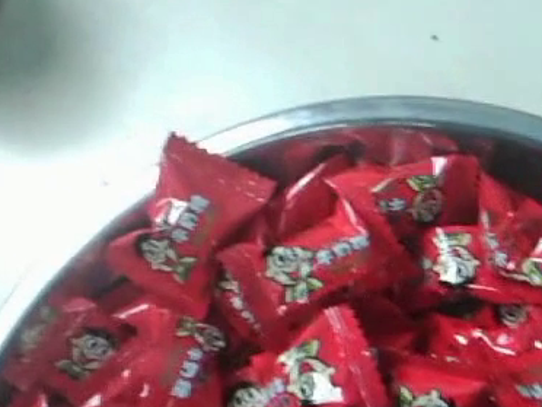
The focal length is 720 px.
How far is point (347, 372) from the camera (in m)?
0.18
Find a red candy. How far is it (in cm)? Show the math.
Pixel: (207, 197)
Edges: (151, 290), (224, 159)
Size in the image = √((224 - 151)² + (290 - 159)²) = 150 px
True size ≈ 4.2 cm
Depth = focal length · true size / size in the image = 720 · 4.2 / 150 = 20.2 cm
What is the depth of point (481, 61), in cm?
22.9
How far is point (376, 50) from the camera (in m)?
0.24
